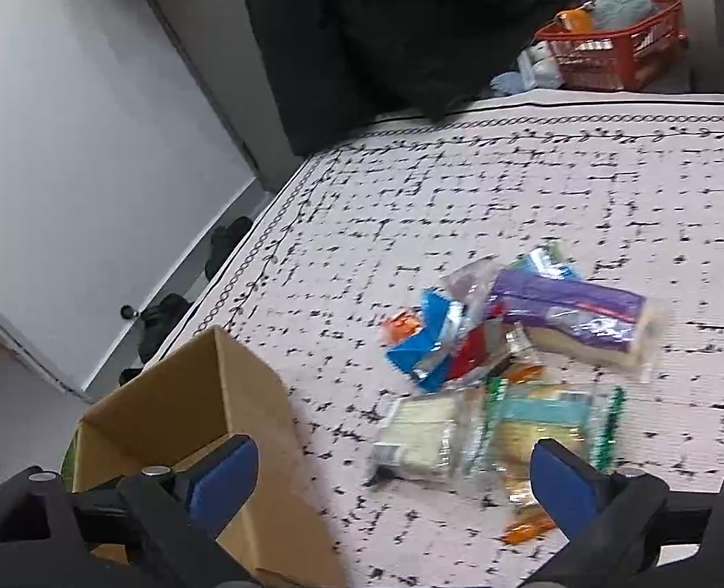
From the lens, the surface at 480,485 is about 28.0 cm away.
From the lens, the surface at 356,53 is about 55.1 cm away.
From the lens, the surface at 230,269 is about 56.6 cm away.
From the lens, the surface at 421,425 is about 29.2 cm away.
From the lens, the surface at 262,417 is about 31.3 cm away.
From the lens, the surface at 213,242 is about 152.8 cm away.
